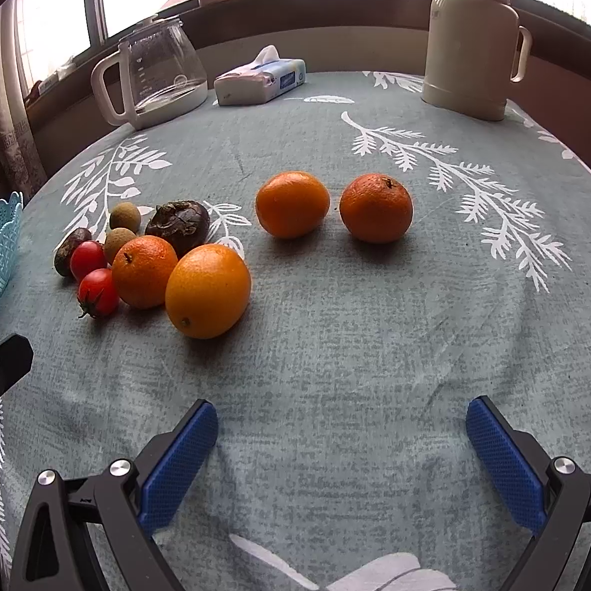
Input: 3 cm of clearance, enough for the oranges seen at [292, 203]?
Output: no
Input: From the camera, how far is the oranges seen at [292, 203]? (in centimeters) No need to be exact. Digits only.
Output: 15
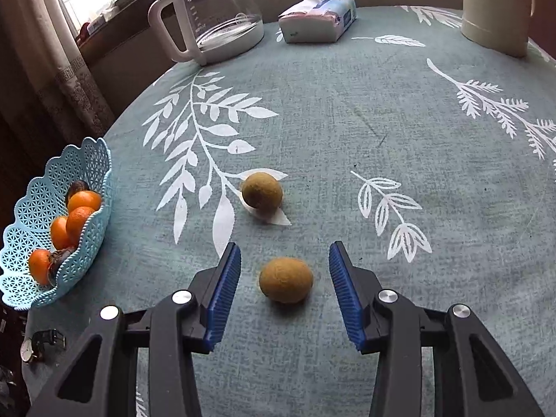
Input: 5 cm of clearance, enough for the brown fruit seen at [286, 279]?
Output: yes
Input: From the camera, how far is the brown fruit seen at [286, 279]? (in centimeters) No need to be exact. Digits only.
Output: 12
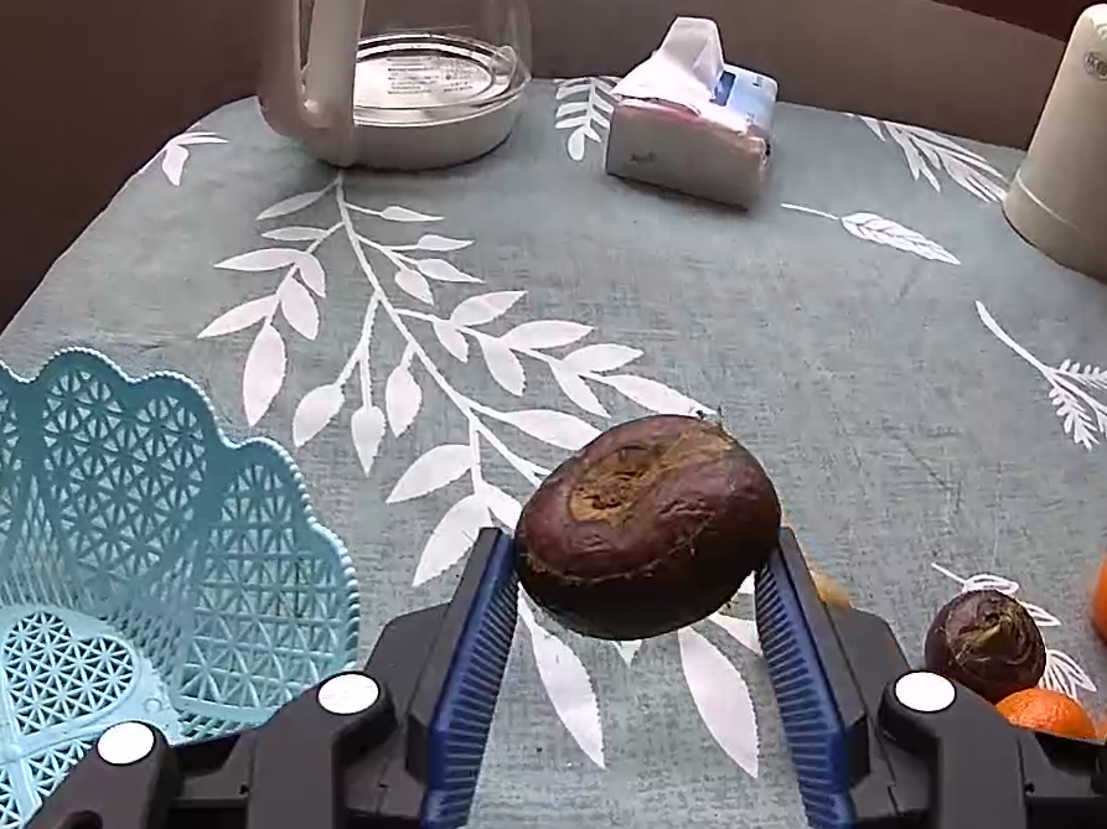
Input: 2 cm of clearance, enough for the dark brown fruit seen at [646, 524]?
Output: no
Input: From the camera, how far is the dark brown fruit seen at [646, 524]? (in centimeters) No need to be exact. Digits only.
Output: 10
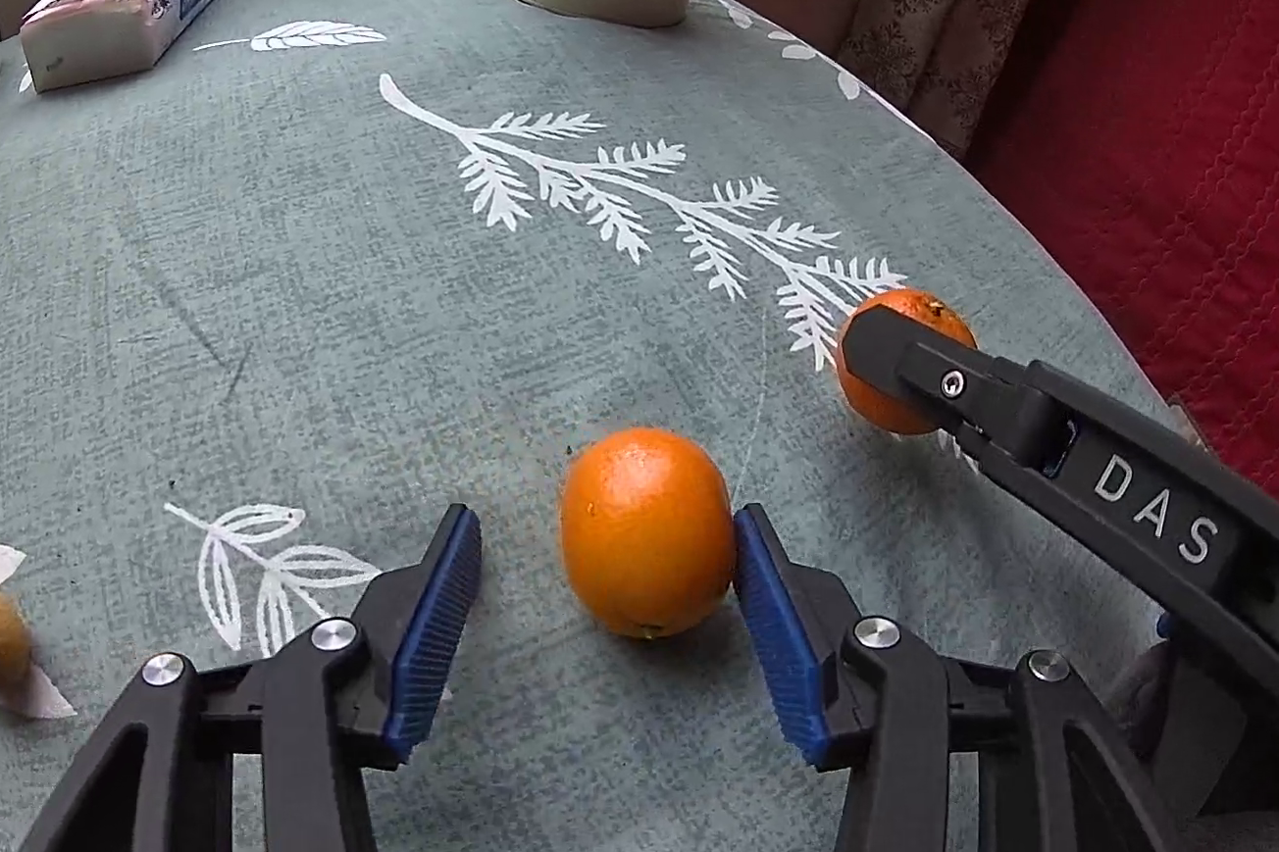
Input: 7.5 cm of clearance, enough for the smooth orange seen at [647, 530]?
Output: yes
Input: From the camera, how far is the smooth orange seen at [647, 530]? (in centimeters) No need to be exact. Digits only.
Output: 10
